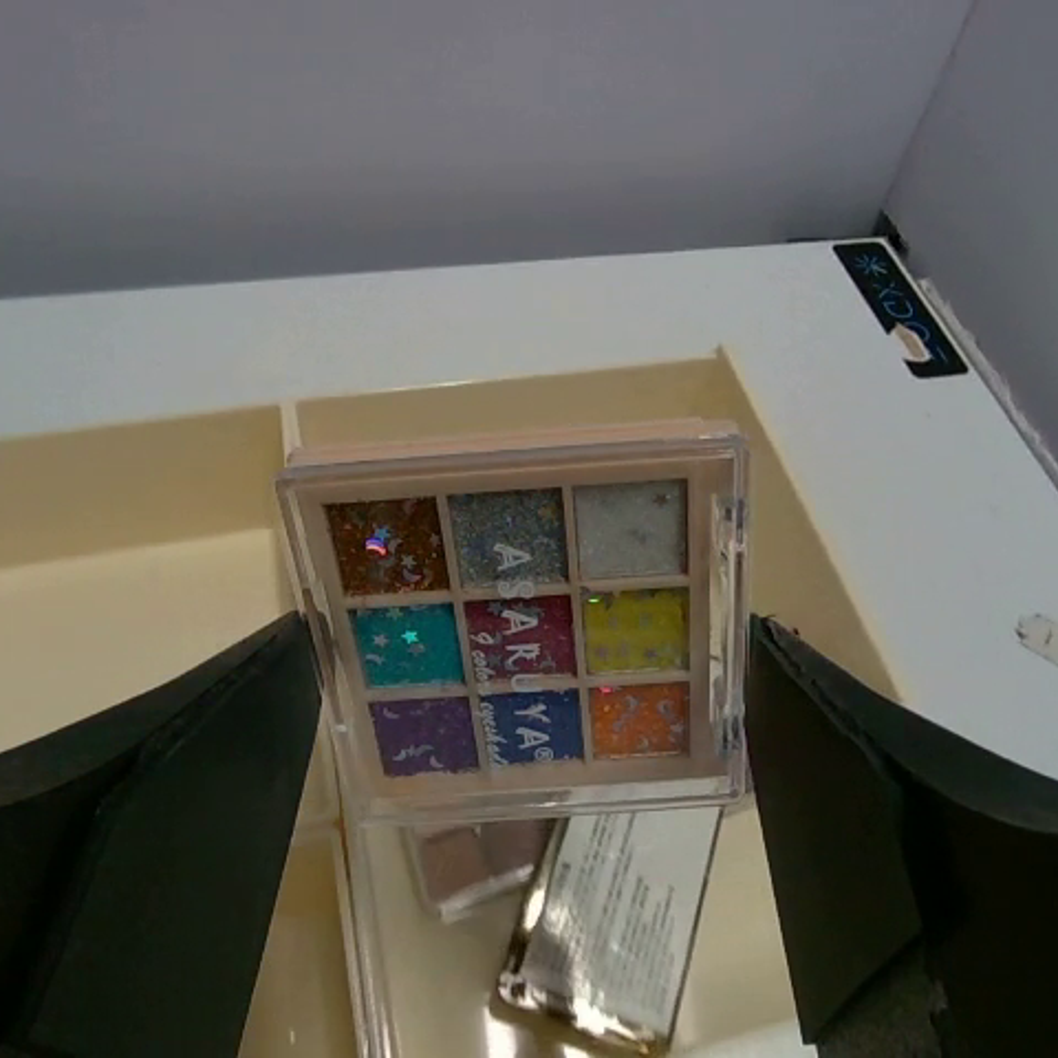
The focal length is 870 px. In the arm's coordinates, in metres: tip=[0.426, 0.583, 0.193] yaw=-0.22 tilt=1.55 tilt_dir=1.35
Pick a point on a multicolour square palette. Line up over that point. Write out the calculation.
Multicolour square palette: pixel (527, 605)
Going straight down, the gripper lands at: (532, 638)
Error right in the picture ≈ -0.003 m
Error up in the picture ≈ -0.006 m (as if seen from straight overhead; perspective puts the point's pixel above the landing spot)
Picture right, in the arm's axes = (cos(yaw), sin(yaw)) = (cos(-0.22), sin(-0.22)) = (0.976, -0.218)
Picture up, in the arm's axes = (-sin(yaw), cos(yaw)) = (0.218, 0.976)
Move = error right × picture right + error up × picture up = -0.003 × (0.976, -0.218) + (-0.006) × (0.218, 0.976) = (-0.004, -0.005) m
New position = tip + move = (0.426, 0.583) + (-0.004, -0.005) = (0.422, 0.578) m
Distance to move = √((-0.004)² + (-0.005)²) = 0.006 m
Lined up already (within 0.02 m)? 0.006 < 0.02, so yes
